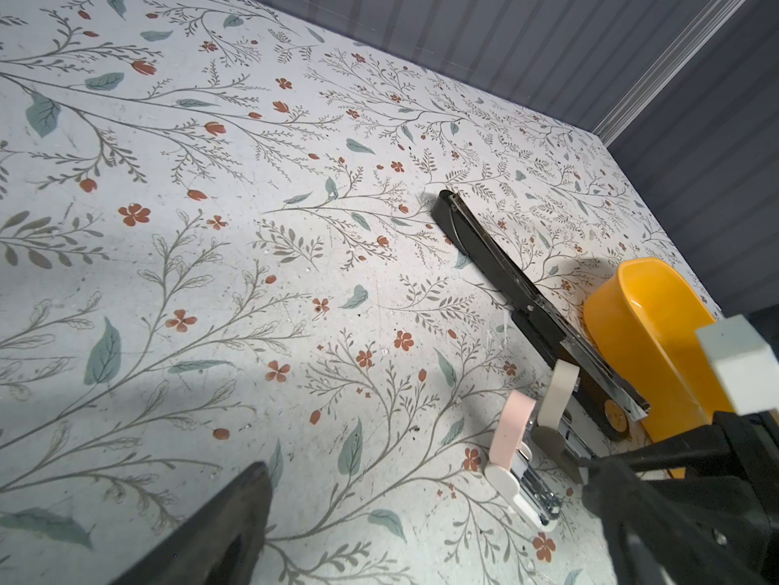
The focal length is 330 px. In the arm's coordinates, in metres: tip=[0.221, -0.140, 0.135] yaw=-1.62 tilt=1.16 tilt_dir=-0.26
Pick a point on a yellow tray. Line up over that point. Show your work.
Yellow tray: pixel (658, 364)
Where the gripper would land: (332, 519)
Offset right in the image ≈ 0.275 m
Offset up in the image ≈ 0.119 m
Image right, in the arm's axes = (cos(yaw), sin(yaw)) = (cos(-1.62), sin(-1.62)) = (-0.049, -0.999)
Image up, in the arm's axes = (-sin(yaw), cos(yaw)) = (0.999, -0.049)
Move = offset right * image right + offset up * image up = 0.275 * (-0.049, -0.999) + 0.119 * (0.999, -0.049) = (0.105, -0.281) m
Goal = tip + move = (0.221, -0.140) + (0.105, -0.281) = (0.326, -0.421) m
Distance to move = sqrt(0.105^2 + (-0.281)^2) = 0.300 m
Lined up to begin with (within 0.02 m)? 0.300 >= 0.02, so no
